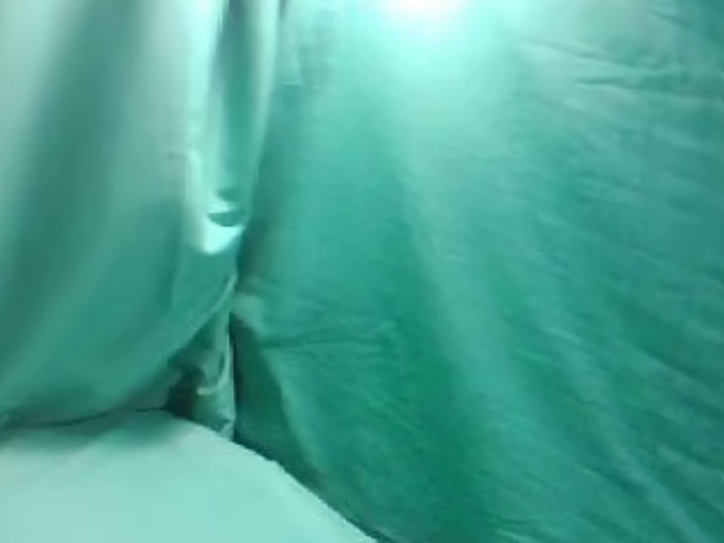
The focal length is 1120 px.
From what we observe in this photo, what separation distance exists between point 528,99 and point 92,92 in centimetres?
34.1

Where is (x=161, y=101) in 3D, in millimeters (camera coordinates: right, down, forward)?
(-158, -134, 912)

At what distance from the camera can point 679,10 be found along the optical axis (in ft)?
2.42

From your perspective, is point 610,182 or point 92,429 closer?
point 610,182

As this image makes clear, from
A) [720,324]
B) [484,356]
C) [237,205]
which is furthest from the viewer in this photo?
[237,205]

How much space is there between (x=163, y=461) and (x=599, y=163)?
1.522ft

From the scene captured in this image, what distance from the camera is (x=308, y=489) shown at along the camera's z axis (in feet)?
3.31

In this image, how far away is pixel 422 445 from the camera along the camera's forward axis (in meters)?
0.91

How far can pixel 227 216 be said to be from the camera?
0.99 metres

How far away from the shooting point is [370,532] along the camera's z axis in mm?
951

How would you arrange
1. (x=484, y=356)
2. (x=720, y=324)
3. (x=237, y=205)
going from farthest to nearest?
(x=237, y=205), (x=484, y=356), (x=720, y=324)

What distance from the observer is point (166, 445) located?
1024mm

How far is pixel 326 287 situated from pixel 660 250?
326 millimetres

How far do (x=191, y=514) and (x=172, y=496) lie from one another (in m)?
0.03

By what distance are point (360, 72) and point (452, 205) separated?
145mm

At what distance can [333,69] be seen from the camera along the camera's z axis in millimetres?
955

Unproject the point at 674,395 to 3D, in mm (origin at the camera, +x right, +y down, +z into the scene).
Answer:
(213, 84, 751)

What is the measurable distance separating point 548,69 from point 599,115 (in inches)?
2.15

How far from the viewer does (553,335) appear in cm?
81.6

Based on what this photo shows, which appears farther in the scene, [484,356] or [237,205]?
[237,205]

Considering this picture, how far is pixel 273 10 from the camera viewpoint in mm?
971

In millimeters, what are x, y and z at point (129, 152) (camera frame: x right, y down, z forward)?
(-184, -95, 915)
